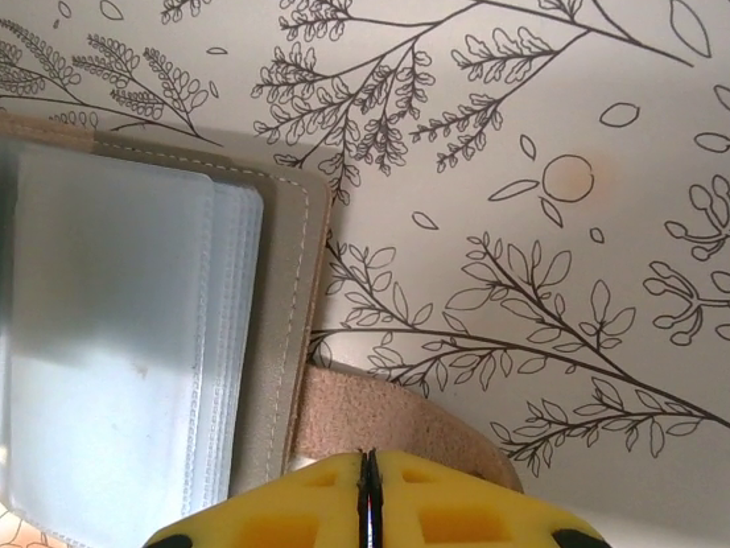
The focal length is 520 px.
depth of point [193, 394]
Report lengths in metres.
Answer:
About 0.111 metres from the camera.
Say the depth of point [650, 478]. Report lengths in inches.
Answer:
Looks like 3.8 inches.
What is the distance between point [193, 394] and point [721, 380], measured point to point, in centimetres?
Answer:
Around 10.4 centimetres.
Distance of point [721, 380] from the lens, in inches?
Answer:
Around 3.6 inches.
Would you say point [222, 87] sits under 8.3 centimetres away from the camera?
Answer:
No
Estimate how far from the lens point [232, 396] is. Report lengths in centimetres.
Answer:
It's roughly 11.0 centimetres from the lens.
